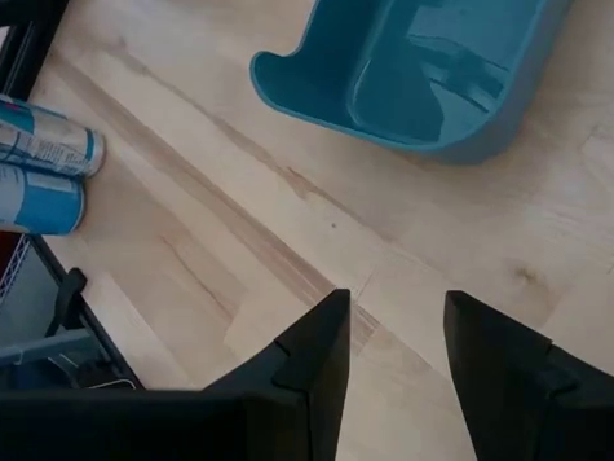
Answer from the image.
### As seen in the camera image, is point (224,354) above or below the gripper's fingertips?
below

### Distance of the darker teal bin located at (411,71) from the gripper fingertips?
~20.0 centimeters

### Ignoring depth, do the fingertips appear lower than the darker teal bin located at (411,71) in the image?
yes

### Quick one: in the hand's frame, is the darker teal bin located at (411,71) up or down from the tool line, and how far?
up 5.7 centimeters

